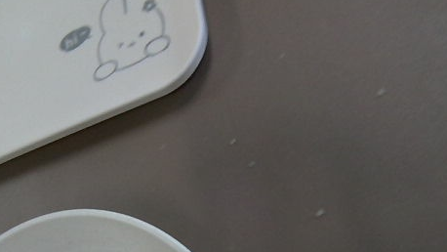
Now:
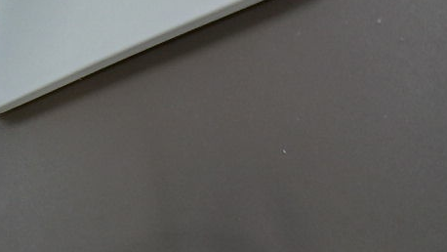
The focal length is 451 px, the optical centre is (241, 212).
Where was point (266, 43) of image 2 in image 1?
[137, 149]
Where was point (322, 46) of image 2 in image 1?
[184, 158]
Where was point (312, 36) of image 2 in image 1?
[176, 146]
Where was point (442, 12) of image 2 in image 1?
[292, 131]
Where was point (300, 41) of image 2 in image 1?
[165, 150]
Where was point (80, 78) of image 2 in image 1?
out of view
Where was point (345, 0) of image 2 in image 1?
[208, 108]
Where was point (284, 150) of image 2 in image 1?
out of view
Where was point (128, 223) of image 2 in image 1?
out of view
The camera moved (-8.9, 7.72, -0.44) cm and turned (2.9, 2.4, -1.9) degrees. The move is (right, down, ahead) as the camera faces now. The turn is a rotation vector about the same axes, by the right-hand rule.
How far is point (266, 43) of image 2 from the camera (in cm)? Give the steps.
In image 1: (137, 149)
Lens distortion: small
Without the rotation = (137, 149) rotated by (-2.9, -2.4, 1.9) degrees = (119, 168)
Disparity in x = 119 - 266 = -147 px
Pixels from centre = 119 - 241 = -122 px
Depth = (focal length * move right - pixels from centre * move ahead) / disparity = (451 * (-8.9) - (-122) * (-0.44)) / (-147) = (-4013.9 - 53.68) / (-147) = -4067.58 / (-147) = 27.7 cm
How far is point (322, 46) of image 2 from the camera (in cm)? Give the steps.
In image 1: (184, 158)
Lens distortion: small
Without the rotation = (184, 158) rotated by (-2.9, -2.4, 1.9) degrees = (166, 179)
Disparity in x = 166 - 322 = -156 px
Pixels from centre = 166 - 241 = -75 px
Depth = (focal length * move right - pixels from centre * move ahead) / disparity = (451 * (-8.9) - (-75) * (-0.44)) / (-156) = (-4013.9 - 33) / (-156) = -4046.9 / (-156) = 25.9 cm
